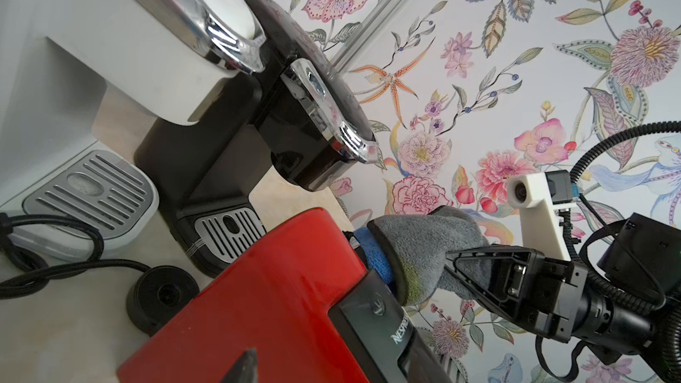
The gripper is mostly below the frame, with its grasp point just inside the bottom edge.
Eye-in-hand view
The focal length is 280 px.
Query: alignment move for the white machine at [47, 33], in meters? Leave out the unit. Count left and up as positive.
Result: (0.163, 0.100)
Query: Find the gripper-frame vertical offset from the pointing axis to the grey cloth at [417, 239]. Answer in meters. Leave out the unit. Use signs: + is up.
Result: -0.054
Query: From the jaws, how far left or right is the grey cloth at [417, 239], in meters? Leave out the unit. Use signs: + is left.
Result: -0.077
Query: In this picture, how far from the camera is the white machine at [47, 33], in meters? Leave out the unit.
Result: 0.157
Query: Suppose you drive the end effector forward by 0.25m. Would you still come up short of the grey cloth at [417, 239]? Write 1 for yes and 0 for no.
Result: 0
